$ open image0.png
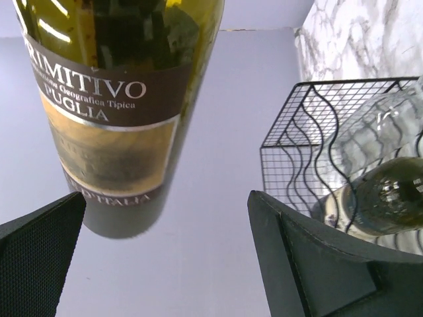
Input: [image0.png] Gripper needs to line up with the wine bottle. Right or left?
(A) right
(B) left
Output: A
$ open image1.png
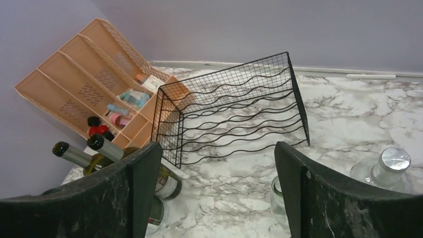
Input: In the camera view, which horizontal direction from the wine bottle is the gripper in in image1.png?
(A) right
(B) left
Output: A
